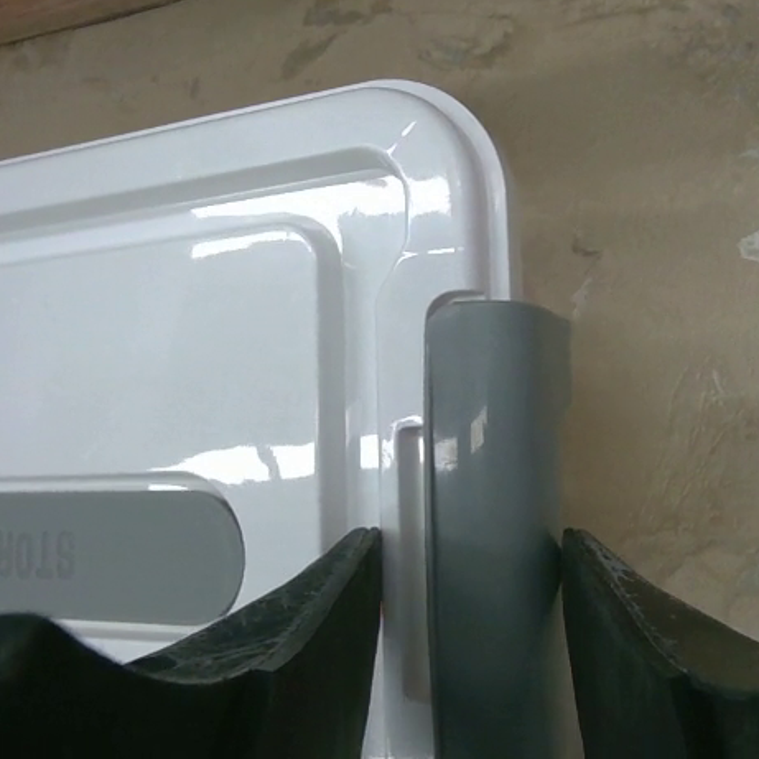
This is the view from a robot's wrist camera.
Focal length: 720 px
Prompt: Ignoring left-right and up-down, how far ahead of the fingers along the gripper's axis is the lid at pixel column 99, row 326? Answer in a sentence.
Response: The approach-axis offset between the TCP and the lid at pixel column 99, row 326 is 5.5 cm.

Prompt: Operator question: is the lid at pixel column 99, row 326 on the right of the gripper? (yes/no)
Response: No

